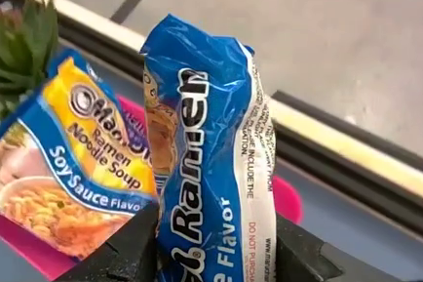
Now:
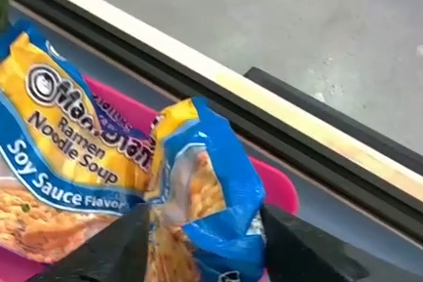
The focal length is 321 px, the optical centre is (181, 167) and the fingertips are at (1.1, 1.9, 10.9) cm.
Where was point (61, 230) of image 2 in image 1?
[89, 227]
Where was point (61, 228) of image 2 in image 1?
[89, 225]
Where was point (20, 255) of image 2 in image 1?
[53, 246]
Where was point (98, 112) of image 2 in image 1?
[127, 126]
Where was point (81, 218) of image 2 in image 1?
[106, 217]
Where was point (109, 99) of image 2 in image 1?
[137, 114]
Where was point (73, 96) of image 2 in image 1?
[106, 111]
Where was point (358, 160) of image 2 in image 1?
[372, 166]
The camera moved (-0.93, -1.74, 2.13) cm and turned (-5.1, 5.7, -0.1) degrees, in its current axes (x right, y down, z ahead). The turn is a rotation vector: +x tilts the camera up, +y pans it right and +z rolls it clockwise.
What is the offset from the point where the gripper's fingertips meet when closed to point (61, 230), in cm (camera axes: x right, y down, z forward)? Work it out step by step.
Same point in image 1: (89, 227)
Lens distortion: small
Without the rotation = (89, 227) rotated by (5.1, -5.7, 0.1) degrees = (55, 199)
Shift in y = 199 - 230 = -31 px
Pixels from centre = 199 - 167 = 32 px
Depth = (focal length × move down - pixels from centre × move ahead) / shift = (321 × (-1.74) - 32 × 2.13) / (-31) = (-558.54 - 68.16) / (-31) = -626.7 / (-31) = 20.2 cm
Right of the camera = (x - centre x) × depth / focal length = (61 - 181) × 20.2 / 321 = -7.6 cm
Down from the camera = (y - centre y) × depth / focal length = (230 - 167) × 20.2 / 321 = 4.0 cm
Offset = (right, down, depth) - fingertips = (-7.6, 4.0, 20.2) - (1.1, 1.9, 10.9) = (-8.7, 2.1, 9.3) cm
Between the fingers? no
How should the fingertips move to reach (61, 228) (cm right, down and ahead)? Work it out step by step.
Same point in image 1: (89, 225)
Lens distortion: small
Without the rotation = (89, 225) rotated by (5.1, -5.7, 0.1) degrees = (55, 197)
Shift in y = 197 - 228 = -31 px
Pixels from centre = 197 - 167 = 30 px
Depth = (focal length × move down - pixels from centre × move ahead) / shift = (321 × (-1.74) - 30 × 2.13) / (-31) = (-558.54 - 63.9) / (-31) = -622.44 / (-31) = 20.1 cm
Right of the camera = (x - centre x) × depth / focal length = (61 - 181) × 20.1 / 321 = -7.5 cm
Down from the camera = (y - centre y) × depth / focal length = (228 - 167) × 20.1 / 321 = 3.8 cm
Offset = (right, down, depth) - fingertips = (-7.5, 3.8, 20.1) - (1.1, 1.9, 10.9) = (-8.6, 1.9, 9.2) cm
Between the fingers? no
